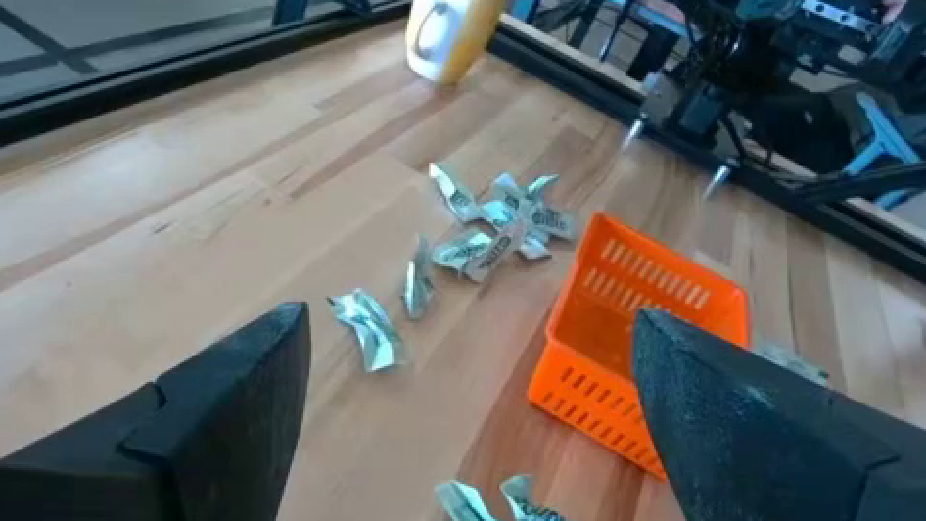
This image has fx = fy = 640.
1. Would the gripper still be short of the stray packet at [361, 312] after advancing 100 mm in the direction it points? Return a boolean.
true
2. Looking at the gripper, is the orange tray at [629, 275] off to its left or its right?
right
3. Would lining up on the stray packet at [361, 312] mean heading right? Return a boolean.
false
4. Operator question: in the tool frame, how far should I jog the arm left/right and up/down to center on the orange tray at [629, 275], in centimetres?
right: 13, then down: 12
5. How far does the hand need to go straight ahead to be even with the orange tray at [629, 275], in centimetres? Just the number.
31
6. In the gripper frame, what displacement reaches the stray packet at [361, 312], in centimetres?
left: 5, then down: 11, then forward: 22
